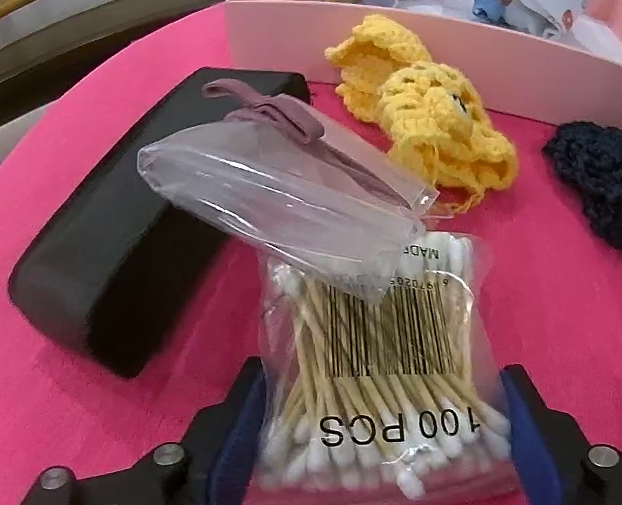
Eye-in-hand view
Along the camera's viewing axis, how much farther is point (x=511, y=11) than point (x=516, y=326)? (in cm)
12.0 centimeters
How far away does point (x=242, y=32) sit from the point where this was shot? (in cm)
22.7 centimeters
Please tell me the depth of point (x=48, y=170) as seen from the camera. (in cm)
21.0 centimeters
is point (x=554, y=247) behind point (x=471, y=437) depth-wise
Reply YES or NO.
YES
What's the distance between point (x=242, y=32) and point (x=511, y=11)? (in cm)
19.8 centimeters
For the log: distance between point (x=471, y=437) and point (x=516, y=326)? (in cm)
6.0 centimeters
